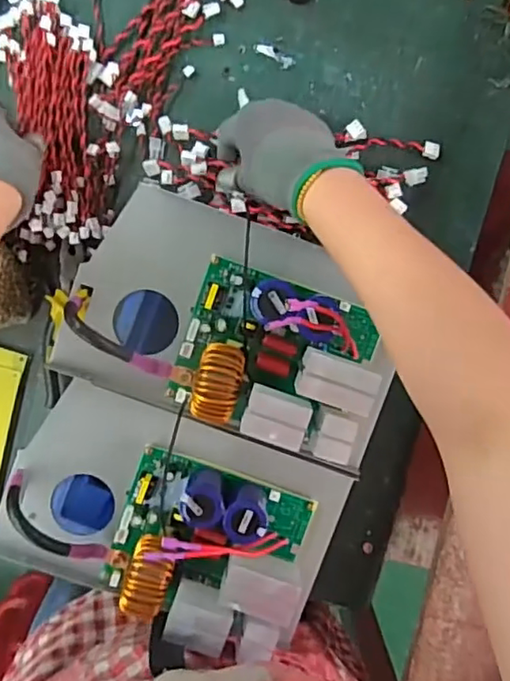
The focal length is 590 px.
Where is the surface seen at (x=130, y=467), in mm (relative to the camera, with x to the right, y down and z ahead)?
(-105, 107, 505)

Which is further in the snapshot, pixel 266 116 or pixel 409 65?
pixel 409 65

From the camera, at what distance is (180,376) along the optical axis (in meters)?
0.484

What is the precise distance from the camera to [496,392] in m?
0.323

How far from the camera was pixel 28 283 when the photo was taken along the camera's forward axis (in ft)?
1.842

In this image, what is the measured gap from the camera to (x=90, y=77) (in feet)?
1.761

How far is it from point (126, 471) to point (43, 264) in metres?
0.211

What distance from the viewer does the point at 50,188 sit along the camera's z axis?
530mm

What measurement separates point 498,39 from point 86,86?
379mm

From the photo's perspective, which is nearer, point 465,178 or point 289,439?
point 289,439

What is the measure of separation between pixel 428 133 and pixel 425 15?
0.105 m

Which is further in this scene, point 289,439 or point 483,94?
point 483,94

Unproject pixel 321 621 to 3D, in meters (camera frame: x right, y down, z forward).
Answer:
(0.071, 0.298, 0.638)

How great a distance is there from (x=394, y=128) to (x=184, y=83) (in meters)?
0.201

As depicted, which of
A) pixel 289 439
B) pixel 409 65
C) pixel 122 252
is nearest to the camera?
pixel 289 439

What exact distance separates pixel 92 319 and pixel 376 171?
0.291m

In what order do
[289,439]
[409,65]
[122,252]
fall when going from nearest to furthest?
[289,439] → [122,252] → [409,65]

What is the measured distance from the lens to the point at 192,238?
48.1cm

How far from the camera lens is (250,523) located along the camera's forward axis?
1.508 ft

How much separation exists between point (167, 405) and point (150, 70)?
0.997ft

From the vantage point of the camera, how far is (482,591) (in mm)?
296

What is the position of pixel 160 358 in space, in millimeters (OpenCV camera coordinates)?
(-76, 14, 480)

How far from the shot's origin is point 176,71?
543 millimetres
